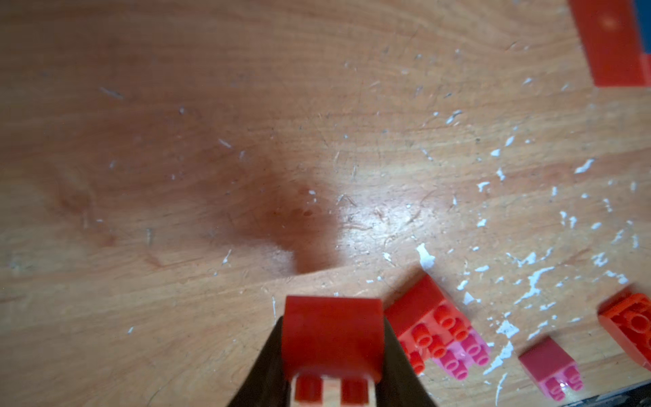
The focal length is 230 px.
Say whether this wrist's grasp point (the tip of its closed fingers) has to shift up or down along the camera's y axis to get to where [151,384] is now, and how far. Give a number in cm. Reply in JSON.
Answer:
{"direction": "down", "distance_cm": 5.5}

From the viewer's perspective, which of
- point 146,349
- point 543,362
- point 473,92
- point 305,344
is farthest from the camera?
point 543,362

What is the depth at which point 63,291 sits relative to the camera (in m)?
0.10

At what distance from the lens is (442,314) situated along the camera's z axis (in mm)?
124

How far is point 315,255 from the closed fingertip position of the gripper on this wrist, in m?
0.03

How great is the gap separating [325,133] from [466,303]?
0.14 meters

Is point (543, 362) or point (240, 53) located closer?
point (240, 53)

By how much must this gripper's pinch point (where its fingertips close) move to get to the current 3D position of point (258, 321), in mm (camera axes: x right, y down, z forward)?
(-41, 17, 36)

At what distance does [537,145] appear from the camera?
0.386 ft

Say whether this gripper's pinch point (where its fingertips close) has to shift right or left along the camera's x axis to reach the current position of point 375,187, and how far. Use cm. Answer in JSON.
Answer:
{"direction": "right", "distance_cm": 2.2}

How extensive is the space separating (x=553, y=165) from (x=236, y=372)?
0.22 m

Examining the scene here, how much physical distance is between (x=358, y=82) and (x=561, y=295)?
8.39 inches

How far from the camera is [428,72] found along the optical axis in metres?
0.10

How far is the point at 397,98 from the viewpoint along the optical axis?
97 mm

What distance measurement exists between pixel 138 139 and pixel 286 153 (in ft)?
0.18

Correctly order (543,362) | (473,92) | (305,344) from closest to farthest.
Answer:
(305,344) → (473,92) → (543,362)

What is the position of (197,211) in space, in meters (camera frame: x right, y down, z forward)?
(-0.058, 0.006, 0.101)

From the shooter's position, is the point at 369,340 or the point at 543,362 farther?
the point at 543,362

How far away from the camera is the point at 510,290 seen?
15.8 centimetres

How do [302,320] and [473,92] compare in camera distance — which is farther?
[473,92]

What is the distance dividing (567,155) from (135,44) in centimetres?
20.2

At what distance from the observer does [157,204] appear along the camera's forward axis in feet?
0.32

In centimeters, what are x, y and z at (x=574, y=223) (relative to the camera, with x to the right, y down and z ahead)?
(15.5, 1.6, 14.4)

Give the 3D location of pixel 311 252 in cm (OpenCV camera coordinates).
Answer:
(-0.9, 2.7, 11.9)

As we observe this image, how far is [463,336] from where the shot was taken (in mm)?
132

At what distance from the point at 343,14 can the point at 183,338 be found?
0.549 feet

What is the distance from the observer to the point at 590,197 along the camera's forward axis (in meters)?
0.14
